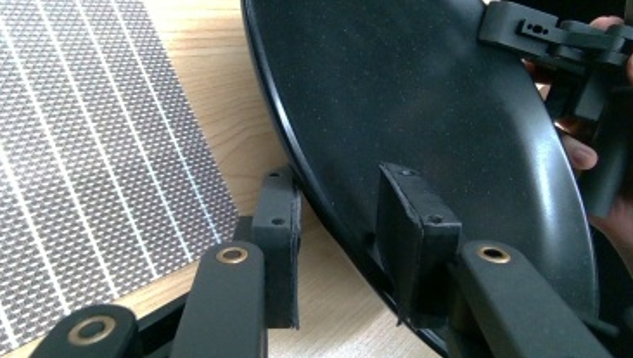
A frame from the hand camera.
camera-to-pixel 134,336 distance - 5.7 cm
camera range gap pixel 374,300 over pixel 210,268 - 11.2 cm
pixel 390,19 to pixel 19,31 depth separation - 8.3 cm
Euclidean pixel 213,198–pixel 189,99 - 4.2 cm
